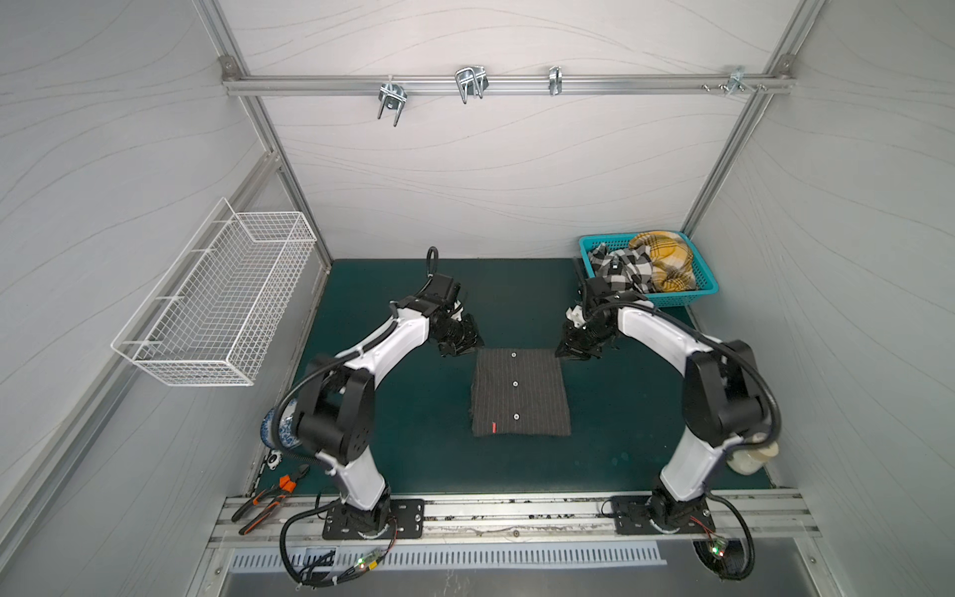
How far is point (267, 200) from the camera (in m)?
0.954
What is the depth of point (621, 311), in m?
0.665
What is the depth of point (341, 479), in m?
0.552
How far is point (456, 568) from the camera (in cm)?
70.1
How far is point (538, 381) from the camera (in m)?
0.925
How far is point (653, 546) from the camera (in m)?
0.727
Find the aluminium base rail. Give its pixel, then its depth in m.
(451, 518), 0.762 m
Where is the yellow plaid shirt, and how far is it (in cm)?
(671, 256), 108.4 cm
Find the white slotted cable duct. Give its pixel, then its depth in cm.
(566, 554), 71.7 cm
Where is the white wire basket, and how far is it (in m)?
(215, 317), 0.697 m
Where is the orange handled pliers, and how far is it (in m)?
(287, 483), 0.781 m
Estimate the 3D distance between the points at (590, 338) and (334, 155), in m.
0.814
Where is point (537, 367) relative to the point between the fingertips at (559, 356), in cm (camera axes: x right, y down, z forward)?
-5.0, 3.6, 4.0
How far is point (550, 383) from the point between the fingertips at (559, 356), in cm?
7.3
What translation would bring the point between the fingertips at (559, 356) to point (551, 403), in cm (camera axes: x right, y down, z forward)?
-2.5, 10.9, -3.5
